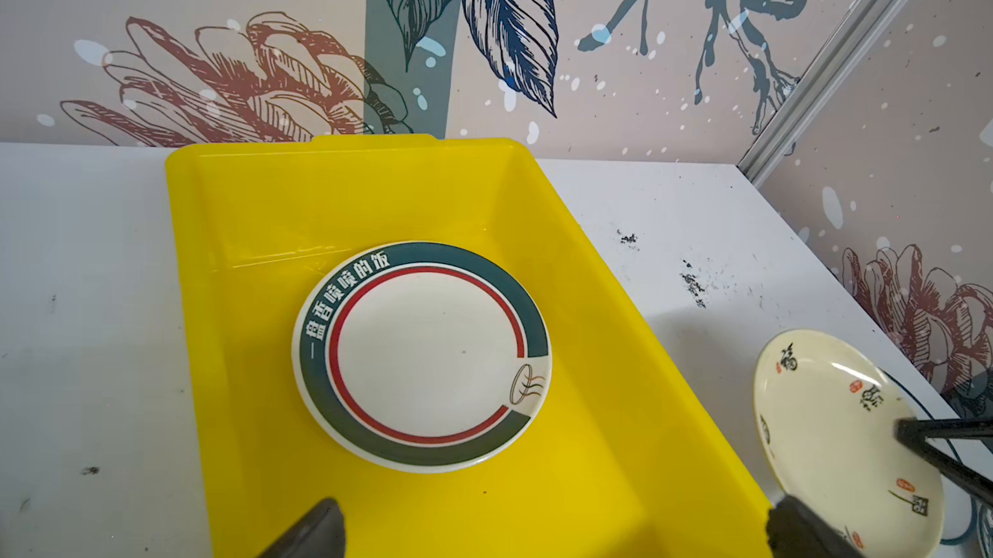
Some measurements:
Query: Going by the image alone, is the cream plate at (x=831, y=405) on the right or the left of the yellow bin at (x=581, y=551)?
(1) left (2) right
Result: (2) right
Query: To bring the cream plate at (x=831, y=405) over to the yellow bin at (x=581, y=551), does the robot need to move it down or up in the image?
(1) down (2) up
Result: (1) down
